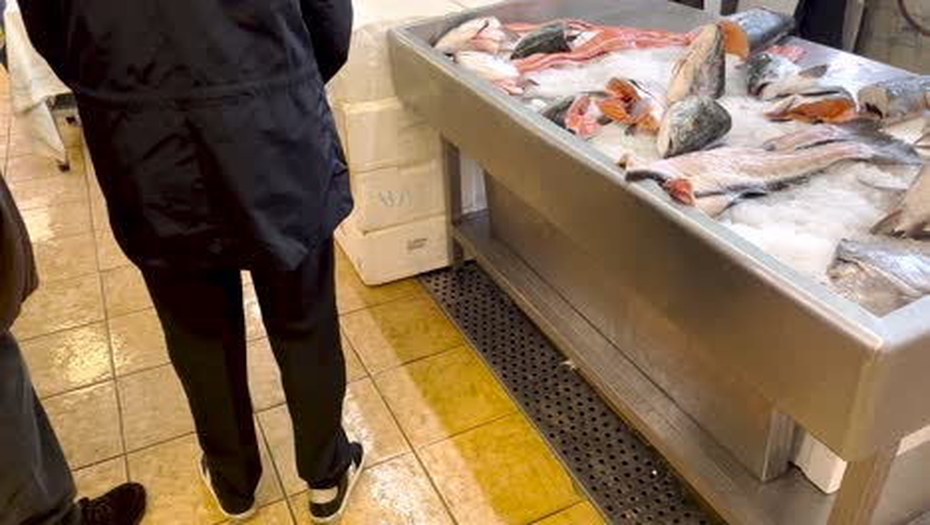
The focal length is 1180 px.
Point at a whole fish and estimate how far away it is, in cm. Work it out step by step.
Position in the image: (758, 168)
Edges: (628, 179), (913, 150)
Size in the image = √((913 − 628)² + (179 − 150)²) = 286 px
Physical size ≈ 66.0 cm
Distance = focal length × physical size / size in the image = 1180 × 66.0 / 286 = 272.3 cm
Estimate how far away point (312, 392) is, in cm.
298.9
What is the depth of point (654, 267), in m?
2.65
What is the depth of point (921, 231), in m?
2.51
